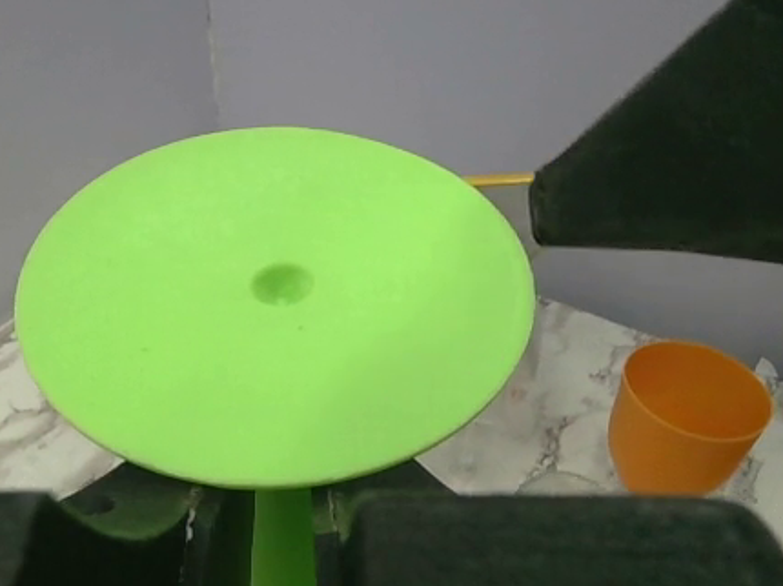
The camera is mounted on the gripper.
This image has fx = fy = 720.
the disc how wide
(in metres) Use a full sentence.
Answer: The disc is approximately 0.07 m in width.
